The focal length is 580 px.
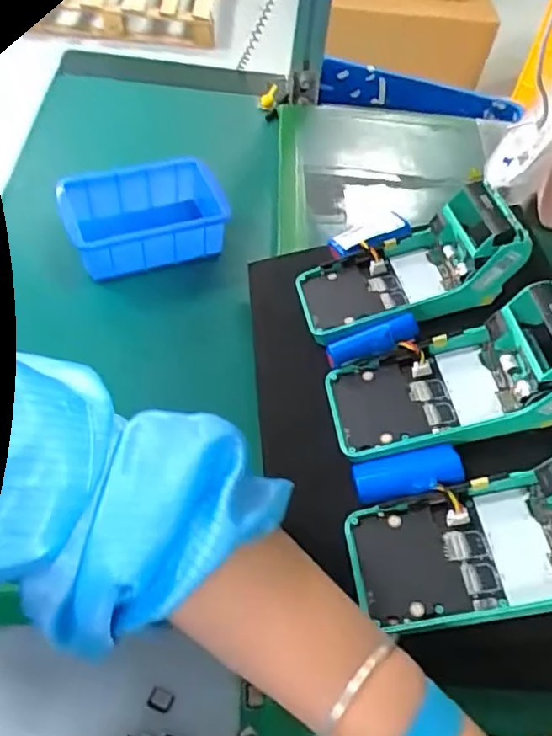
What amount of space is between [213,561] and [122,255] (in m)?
0.327

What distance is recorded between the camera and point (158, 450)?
285mm

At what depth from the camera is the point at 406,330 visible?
0.425 metres

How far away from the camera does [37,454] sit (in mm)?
251

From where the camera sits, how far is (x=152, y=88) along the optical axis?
0.714 meters

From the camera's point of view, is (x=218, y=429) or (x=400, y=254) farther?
(x=400, y=254)

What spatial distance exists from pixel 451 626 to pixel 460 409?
0.140 m

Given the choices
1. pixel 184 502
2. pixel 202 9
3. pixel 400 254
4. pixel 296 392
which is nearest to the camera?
pixel 184 502

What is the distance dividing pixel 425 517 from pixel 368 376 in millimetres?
109

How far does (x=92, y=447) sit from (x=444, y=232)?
321mm

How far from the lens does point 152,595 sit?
265 millimetres

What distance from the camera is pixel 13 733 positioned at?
0.335 m

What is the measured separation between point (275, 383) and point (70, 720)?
314 millimetres

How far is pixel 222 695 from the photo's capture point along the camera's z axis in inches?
14.10

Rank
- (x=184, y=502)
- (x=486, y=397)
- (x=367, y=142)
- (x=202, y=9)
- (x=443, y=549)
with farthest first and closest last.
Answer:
1. (x=202, y=9)
2. (x=367, y=142)
3. (x=486, y=397)
4. (x=443, y=549)
5. (x=184, y=502)

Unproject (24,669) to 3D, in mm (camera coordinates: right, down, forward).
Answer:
(-152, 182, 352)

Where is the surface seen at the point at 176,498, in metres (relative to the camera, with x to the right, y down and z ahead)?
(-0.046, 0.060, 0.270)

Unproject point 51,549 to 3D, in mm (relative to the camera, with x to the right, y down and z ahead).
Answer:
(-95, 77, 248)

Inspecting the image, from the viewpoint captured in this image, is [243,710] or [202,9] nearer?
[243,710]

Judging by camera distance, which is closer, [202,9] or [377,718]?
[377,718]

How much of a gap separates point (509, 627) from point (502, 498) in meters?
0.074

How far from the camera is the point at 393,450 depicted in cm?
38.4

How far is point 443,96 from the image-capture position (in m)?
1.066
